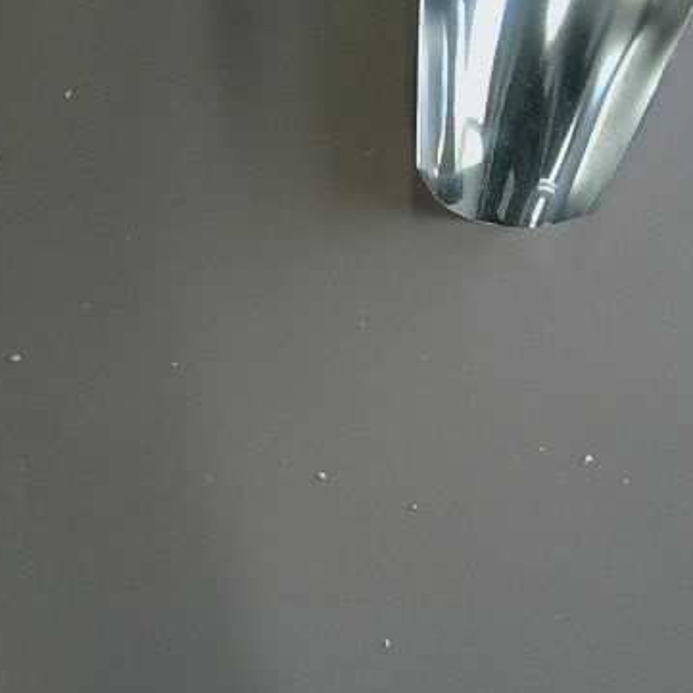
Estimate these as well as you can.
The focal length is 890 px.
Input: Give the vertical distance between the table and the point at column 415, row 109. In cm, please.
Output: Its height is 0.0 centimeters.
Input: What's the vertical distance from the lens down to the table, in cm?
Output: The camera is at 33.2 centimeters.
